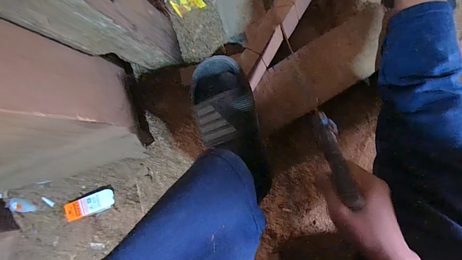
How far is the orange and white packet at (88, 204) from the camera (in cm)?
63.0
